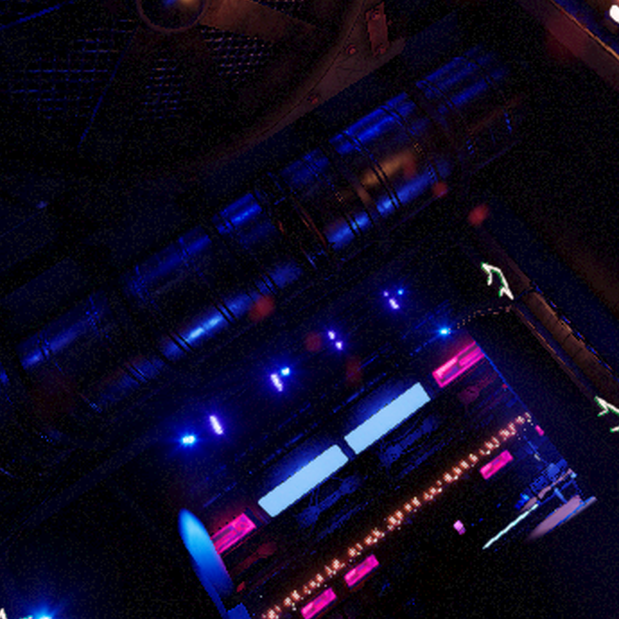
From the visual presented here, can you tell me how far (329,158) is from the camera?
791 centimetres

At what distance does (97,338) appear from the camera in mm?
8060

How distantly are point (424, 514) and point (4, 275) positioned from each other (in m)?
38.2

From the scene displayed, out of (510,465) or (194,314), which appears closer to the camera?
(194,314)

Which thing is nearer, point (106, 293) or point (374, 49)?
point (374, 49)

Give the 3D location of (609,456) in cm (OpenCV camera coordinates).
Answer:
(951, 462, 1754)

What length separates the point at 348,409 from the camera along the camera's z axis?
28.9m

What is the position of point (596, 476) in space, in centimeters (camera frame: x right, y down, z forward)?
(1063, 610, 2058)

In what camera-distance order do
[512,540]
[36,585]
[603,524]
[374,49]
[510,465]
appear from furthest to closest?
[510,465] → [512,540] → [603,524] → [36,585] → [374,49]

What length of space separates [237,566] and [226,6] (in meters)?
29.0

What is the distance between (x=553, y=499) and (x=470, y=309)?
2824cm

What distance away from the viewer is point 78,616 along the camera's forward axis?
16757mm

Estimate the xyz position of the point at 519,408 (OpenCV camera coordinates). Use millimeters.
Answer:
(15475, 7113, 41104)

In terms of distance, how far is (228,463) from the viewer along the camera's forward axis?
97.8 ft

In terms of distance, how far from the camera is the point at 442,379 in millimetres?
28907

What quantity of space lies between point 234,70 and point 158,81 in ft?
2.90

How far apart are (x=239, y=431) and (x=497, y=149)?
23747mm

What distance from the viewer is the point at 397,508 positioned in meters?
41.2

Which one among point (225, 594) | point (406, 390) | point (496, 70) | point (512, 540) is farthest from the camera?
point (512, 540)

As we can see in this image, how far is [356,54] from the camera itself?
6415 mm

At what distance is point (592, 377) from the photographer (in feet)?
39.0

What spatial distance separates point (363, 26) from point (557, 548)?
20697 millimetres

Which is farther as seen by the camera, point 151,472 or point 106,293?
point 151,472
